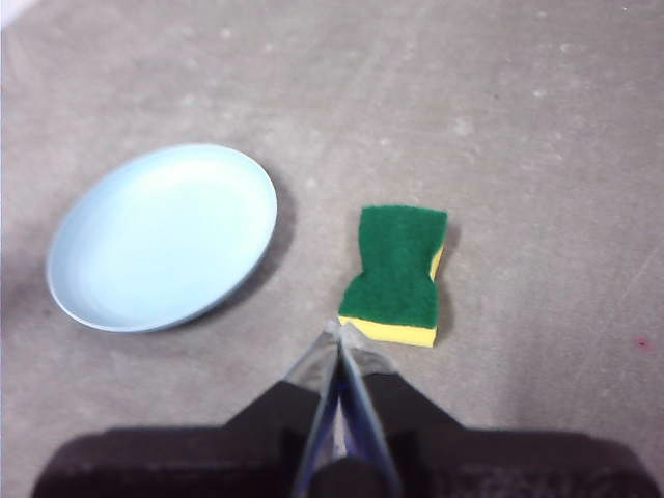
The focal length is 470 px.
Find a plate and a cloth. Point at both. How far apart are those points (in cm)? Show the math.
Plate: at (160, 236), depth ~ 42.0 cm
Cloth: at (395, 272), depth ~ 32.6 cm
Difference across the image ~ 20.2 cm
Depth difference = 42.0 - 32.6 = 9.4 cm
Distance = sqrt(difference across the image**2 + depth difference**2) = sqrt(20.2**2 + 9.4**2) = 22.3 cm
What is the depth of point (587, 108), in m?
0.44
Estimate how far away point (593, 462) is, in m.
0.05
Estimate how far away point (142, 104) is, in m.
0.56
